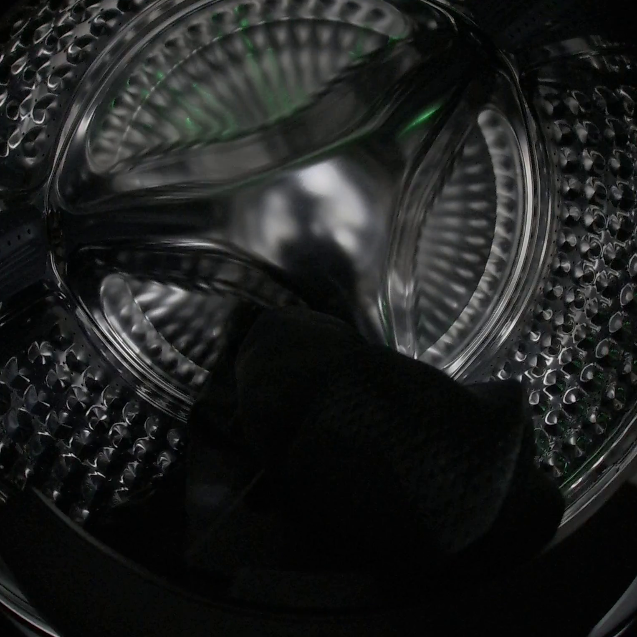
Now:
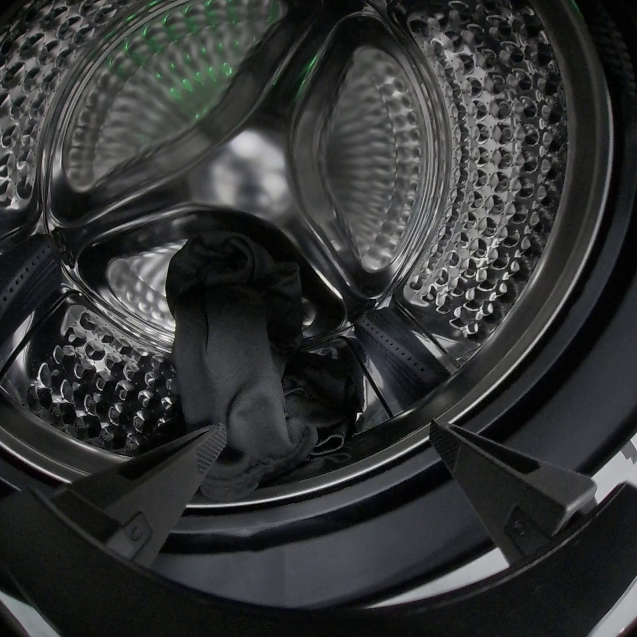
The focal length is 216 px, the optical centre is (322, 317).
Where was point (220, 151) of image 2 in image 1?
[292, 175]
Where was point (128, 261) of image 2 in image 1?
[129, 281]
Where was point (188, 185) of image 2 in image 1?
[231, 208]
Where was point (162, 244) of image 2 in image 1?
[173, 277]
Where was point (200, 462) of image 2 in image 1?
on the gripper
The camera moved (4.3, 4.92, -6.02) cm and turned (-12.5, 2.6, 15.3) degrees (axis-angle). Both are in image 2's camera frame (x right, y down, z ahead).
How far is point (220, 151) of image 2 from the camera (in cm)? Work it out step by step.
Same point in image 1: (292, 175)
Lens distortion: too large to triangulate
Estimated depth: about 15.4 cm
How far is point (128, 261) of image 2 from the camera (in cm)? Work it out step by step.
Same point in image 1: (129, 281)
Lens distortion: too large to triangulate
Estimated depth: about 19.1 cm
